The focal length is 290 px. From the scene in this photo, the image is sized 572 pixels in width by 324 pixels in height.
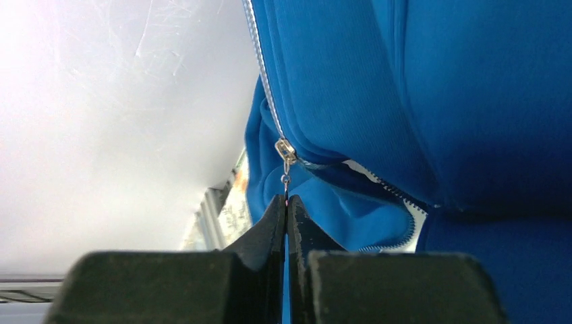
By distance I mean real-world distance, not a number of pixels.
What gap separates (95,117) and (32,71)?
0.10 m

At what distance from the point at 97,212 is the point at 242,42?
455 mm

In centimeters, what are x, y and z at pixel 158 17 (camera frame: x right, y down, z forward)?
(-21.3, -24.1, 47.1)

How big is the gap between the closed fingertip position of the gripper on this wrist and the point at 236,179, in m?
0.42

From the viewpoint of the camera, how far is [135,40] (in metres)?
0.48

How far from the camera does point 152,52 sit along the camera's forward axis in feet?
1.62

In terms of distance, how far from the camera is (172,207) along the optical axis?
2.180 feet

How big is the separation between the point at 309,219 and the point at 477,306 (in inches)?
3.11

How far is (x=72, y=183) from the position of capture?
55.1 centimetres

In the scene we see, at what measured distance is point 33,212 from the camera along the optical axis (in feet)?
1.80

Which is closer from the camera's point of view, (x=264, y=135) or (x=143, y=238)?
(x=264, y=135)

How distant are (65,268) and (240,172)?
1.502ft

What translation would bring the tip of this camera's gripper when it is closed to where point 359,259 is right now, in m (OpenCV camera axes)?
(0.009, -0.007, -0.116)

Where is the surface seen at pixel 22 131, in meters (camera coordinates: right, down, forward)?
(-0.441, -0.055, 0.478)

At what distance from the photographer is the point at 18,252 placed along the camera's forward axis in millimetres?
572

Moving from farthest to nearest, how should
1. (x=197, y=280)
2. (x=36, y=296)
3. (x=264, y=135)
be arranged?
(x=36, y=296) → (x=264, y=135) → (x=197, y=280)

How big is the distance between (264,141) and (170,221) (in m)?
0.41

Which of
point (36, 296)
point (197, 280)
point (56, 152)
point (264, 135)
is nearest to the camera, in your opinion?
point (197, 280)

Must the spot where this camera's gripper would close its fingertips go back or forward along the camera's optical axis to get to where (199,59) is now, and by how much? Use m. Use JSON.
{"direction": "forward", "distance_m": 0.378}

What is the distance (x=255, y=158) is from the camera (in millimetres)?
412

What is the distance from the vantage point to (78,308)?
0.03m

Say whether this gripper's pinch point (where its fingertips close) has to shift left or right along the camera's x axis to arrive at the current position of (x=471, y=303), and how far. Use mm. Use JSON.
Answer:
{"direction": "right", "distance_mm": 20}

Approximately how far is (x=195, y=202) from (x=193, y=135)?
174 millimetres

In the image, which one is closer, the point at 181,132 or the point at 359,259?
the point at 359,259

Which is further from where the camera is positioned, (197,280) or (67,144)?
(67,144)

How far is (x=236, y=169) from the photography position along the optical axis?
0.61 metres

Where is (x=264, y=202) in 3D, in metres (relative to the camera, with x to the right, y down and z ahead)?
(-0.030, 0.044, 0.353)
